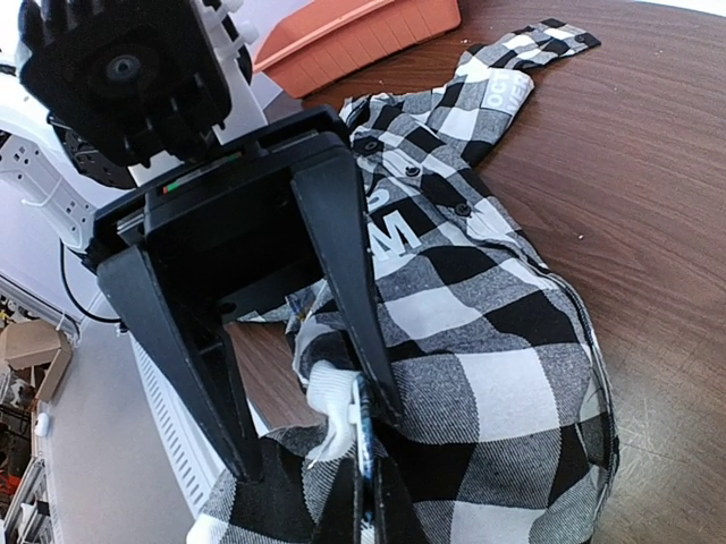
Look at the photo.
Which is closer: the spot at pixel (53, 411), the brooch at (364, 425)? the brooch at (364, 425)
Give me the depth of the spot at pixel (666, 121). around 26.4 centimetres
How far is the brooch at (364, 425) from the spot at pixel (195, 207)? around 8.0 centimetres
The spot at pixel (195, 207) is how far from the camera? around 10.7 centimetres
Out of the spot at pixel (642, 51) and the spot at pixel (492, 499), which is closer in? the spot at pixel (492, 499)
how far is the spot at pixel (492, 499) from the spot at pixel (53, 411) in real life around 84.3 centimetres
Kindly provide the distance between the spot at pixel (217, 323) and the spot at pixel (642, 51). around 49.5 centimetres
